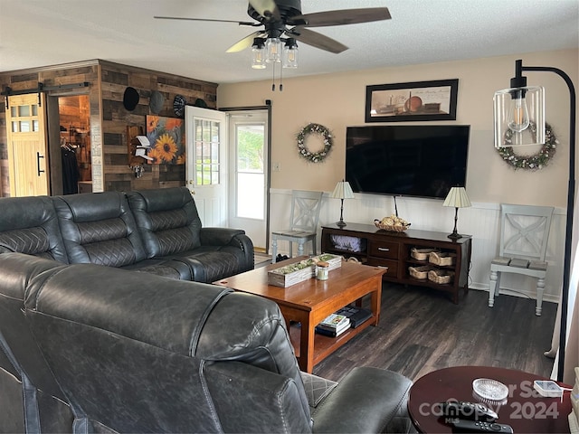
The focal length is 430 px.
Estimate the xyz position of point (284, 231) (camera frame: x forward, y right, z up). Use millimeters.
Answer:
(5617, -64, -193)

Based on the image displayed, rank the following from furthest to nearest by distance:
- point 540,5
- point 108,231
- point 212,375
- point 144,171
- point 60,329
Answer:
point 144,171 → point 108,231 → point 540,5 → point 60,329 → point 212,375

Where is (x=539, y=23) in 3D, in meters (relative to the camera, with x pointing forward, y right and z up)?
(3.38, 1.94, 1.50)

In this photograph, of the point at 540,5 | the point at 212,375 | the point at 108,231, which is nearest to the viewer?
the point at 212,375

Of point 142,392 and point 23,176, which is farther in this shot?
point 23,176

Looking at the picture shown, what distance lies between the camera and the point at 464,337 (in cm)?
345

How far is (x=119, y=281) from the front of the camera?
1166 millimetres

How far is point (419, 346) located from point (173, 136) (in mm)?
4250

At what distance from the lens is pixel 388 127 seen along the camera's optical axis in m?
4.95

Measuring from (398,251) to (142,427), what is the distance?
3.72 meters

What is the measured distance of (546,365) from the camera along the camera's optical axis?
9.73 feet

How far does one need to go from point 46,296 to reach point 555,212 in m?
4.50

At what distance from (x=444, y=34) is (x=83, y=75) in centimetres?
405

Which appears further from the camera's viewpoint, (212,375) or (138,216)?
(138,216)

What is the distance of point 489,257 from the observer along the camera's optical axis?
15.4 ft

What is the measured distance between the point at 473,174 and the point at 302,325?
3015mm

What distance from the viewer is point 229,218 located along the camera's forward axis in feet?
22.4

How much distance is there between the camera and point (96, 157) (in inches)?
203

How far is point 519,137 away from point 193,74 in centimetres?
486

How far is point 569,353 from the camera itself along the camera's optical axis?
2479mm

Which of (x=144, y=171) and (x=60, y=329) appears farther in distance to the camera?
(x=144, y=171)

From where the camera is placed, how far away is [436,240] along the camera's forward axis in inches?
173

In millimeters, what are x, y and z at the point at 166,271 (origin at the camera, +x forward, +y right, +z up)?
(3496, -987, -441)
